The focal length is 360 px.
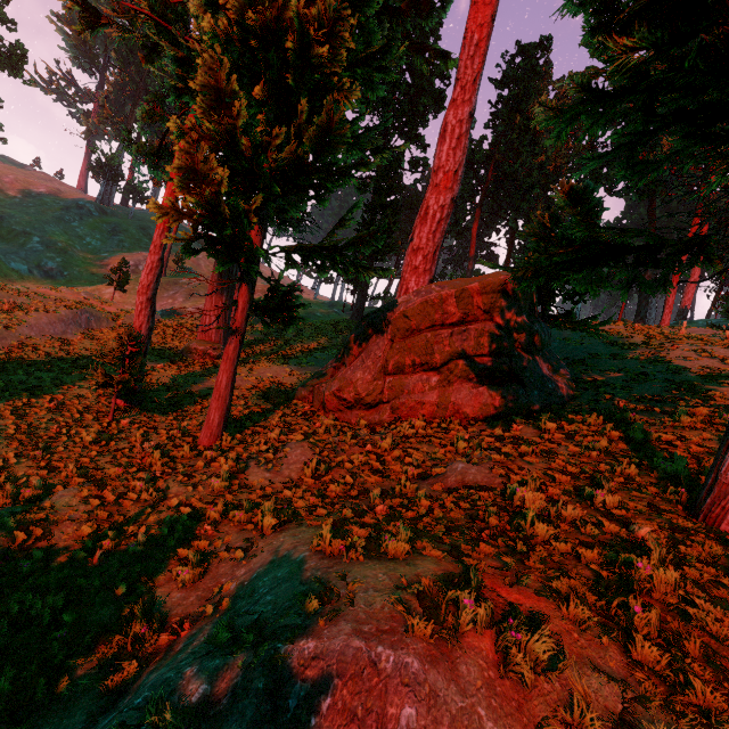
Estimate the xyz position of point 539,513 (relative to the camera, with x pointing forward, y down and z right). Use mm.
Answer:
(6238, 2544, 2992)

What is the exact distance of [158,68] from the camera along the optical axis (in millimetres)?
66750

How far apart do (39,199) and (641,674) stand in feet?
263

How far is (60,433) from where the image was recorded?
39.9ft

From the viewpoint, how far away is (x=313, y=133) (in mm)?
9461

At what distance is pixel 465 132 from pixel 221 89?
10702 millimetres

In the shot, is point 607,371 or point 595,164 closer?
point 595,164

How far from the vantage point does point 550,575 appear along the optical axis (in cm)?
436

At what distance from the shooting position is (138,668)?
447cm

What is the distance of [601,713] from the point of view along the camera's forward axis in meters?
3.04

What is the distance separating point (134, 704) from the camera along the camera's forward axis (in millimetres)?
3561

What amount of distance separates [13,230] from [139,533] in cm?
6067

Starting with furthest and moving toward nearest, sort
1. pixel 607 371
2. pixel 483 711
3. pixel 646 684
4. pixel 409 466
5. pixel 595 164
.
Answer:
pixel 607 371
pixel 409 466
pixel 595 164
pixel 646 684
pixel 483 711

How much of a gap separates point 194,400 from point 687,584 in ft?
56.7

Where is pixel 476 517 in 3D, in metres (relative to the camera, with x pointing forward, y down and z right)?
(6.14, 2.58, 1.89)

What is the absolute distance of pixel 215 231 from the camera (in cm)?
1002

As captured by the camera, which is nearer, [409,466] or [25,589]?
[25,589]

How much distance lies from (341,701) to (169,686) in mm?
1886

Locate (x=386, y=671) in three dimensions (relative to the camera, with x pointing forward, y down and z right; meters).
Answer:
(3.09, 2.60, 0.19)

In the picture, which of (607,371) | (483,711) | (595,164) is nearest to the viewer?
(483,711)

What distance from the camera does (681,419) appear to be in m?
9.91

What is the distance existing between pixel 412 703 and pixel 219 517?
5.66 meters

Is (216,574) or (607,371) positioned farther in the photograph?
(607,371)
